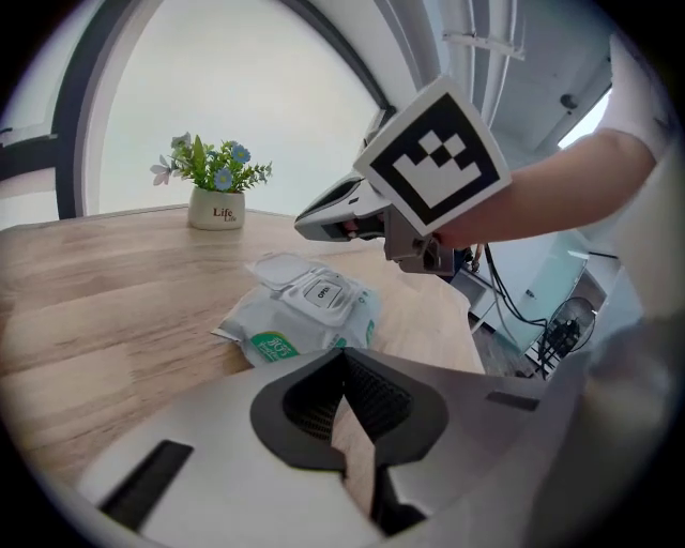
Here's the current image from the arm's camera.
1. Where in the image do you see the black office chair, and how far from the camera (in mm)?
not in view
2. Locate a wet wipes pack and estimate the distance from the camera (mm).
305,322, 131mm
